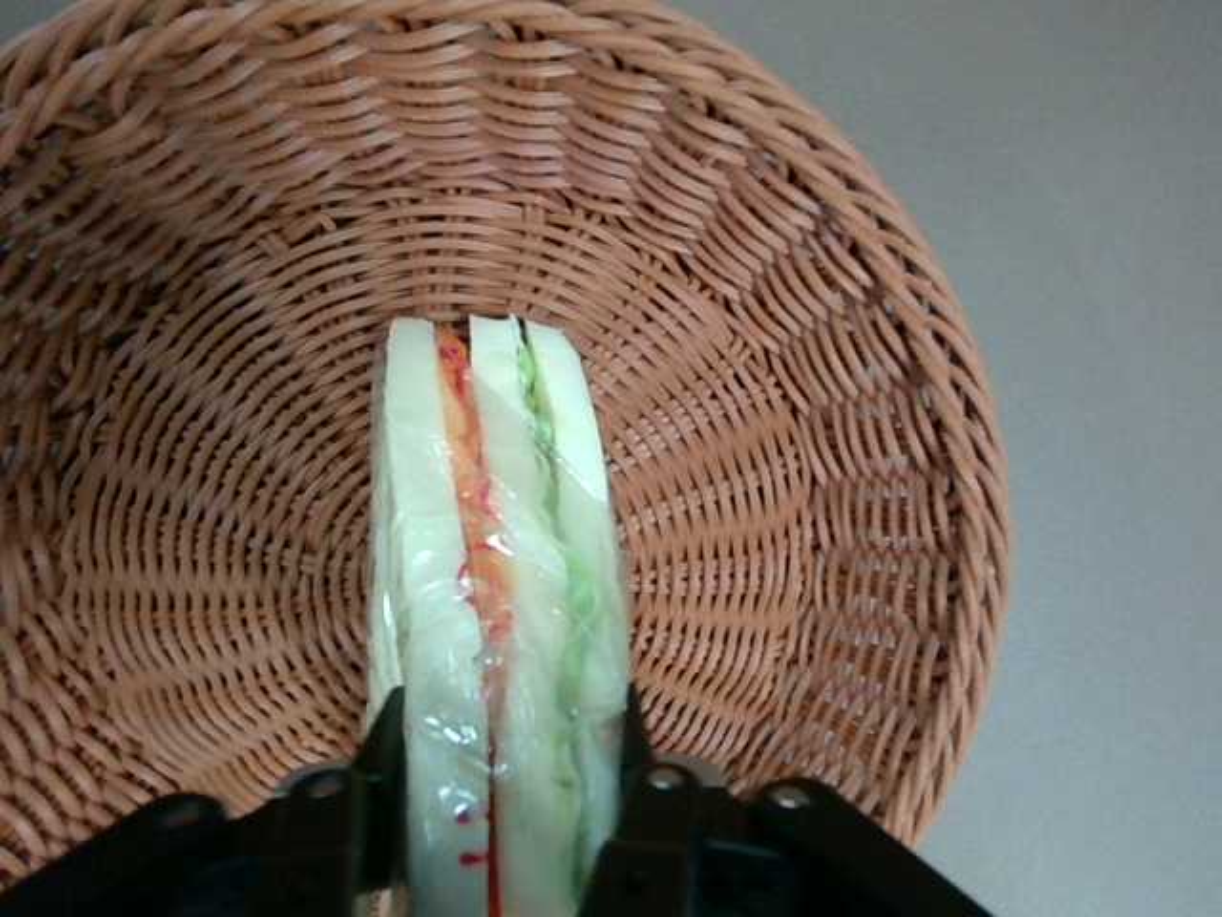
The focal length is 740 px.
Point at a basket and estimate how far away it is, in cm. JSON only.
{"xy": [243, 182], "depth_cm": 18.4}
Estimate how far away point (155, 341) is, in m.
0.198
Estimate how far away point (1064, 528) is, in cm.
25.2
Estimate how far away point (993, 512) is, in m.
0.191
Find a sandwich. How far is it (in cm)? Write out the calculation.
Pixel: (499, 612)
Edges: (371, 617), (625, 617)
Span in the image = 625 - 371 = 254 px
Physical span: about 5.0 cm
Distance = focal length * physical span / span in the image = 740 * 5.0 / 254 = 14.6 cm
